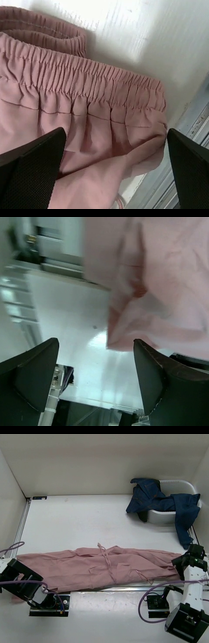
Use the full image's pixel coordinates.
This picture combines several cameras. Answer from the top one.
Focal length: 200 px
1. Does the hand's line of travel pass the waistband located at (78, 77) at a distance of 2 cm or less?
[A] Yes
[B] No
[B] No
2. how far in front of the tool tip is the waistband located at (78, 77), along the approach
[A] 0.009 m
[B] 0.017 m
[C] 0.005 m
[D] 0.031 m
[D] 0.031 m
